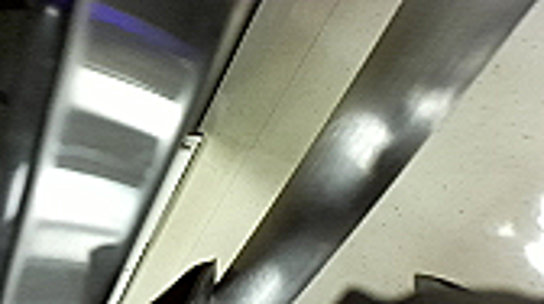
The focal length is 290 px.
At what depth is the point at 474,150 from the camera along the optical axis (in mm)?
659

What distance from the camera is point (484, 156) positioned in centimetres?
65.1

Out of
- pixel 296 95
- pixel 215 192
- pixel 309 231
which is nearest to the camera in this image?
pixel 309 231

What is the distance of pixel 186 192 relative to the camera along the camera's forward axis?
106.5cm

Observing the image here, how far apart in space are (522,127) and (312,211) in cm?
62.4

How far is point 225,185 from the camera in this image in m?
0.99

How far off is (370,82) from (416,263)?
2.132 ft

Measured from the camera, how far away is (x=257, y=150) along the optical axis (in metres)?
0.93

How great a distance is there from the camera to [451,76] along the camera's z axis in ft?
0.69

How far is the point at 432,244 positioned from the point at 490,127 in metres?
0.30

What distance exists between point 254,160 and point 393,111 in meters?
0.73

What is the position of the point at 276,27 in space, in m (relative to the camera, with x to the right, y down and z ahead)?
(0.016, -0.371, 0.871)

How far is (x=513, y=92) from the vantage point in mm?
619

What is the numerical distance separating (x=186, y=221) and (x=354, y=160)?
0.97 m

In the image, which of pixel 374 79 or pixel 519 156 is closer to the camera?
pixel 374 79

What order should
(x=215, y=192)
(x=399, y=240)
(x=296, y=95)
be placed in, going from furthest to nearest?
(x=215, y=192) → (x=296, y=95) → (x=399, y=240)

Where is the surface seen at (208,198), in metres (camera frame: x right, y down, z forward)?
(-0.221, 0.167, 1.032)

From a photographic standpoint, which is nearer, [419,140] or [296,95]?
[419,140]

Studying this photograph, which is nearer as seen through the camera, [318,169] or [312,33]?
[318,169]

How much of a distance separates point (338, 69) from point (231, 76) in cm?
34.6

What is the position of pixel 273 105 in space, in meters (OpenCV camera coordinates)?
(0.006, -0.144, 0.898)

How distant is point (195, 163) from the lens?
1.03 m

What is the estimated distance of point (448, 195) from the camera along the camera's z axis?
2.237ft
